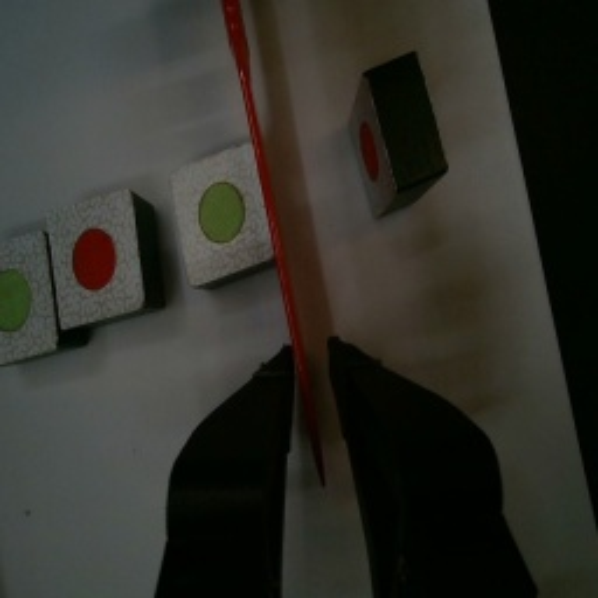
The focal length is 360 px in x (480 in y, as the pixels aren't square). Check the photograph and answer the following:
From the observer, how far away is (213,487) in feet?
0.234

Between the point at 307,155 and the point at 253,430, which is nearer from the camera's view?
the point at 253,430

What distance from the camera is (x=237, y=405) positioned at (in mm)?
96

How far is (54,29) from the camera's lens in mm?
172

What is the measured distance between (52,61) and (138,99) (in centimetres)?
4.4

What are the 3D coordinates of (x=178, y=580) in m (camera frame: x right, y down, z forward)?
(-0.023, 0.039, 0.067)

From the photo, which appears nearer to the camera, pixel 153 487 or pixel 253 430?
pixel 253 430

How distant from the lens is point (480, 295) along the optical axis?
0.525ft

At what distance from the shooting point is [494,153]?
6.44 inches

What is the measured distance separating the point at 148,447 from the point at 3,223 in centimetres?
10.6

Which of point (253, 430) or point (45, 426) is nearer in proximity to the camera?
point (253, 430)

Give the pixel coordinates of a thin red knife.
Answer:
[272,213]

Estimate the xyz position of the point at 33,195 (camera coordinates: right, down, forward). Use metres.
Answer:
(-0.127, -0.038, 0.170)

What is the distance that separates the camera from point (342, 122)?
0.162 meters

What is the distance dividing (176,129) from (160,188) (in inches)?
0.88

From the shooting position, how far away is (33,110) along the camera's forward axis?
0.562ft

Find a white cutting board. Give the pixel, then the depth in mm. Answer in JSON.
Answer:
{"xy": [141, 96], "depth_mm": 171}

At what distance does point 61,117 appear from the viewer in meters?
0.171

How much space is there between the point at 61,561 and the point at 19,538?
0.020m
